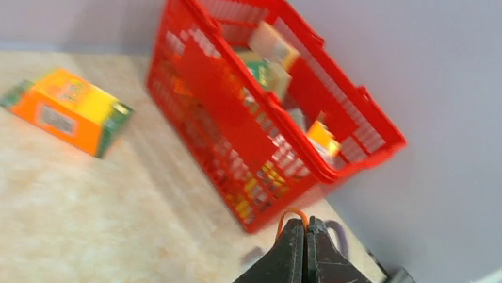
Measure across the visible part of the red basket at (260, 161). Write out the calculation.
Physical span: about 36.2 cm
Opposite edges: (178, 133), (317, 36)
Span in the image = sqrt((317 - 178)^2 + (133 - 36)^2) = 169 px
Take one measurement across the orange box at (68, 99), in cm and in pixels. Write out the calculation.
Physical span: about 9.6 cm
Opposite edges: (51, 133), (80, 77)
Span in the image = sqrt((80 - 51)^2 + (133 - 77)^2) = 63 px
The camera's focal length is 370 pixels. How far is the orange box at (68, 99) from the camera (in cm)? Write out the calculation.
Depth = focal length * physical span / span in the image = 370 * 9.6 / 63 = 56.4 cm
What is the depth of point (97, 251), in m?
0.495
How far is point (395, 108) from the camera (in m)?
0.795
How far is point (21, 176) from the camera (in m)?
0.493
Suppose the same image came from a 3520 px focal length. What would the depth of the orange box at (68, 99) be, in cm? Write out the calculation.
Depth = focal length * physical span / span in the image = 3520 * 9.6 / 63 = 536.4 cm
